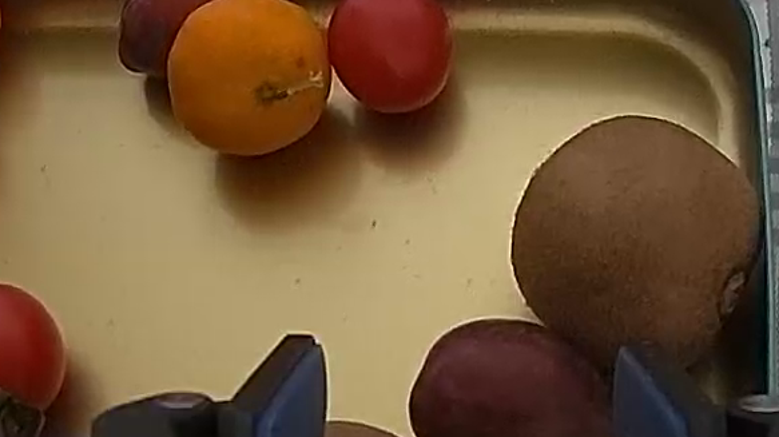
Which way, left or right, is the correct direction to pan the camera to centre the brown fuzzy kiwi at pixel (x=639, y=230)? Right.
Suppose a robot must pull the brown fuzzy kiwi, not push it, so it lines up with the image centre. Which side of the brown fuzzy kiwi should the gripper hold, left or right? Left.
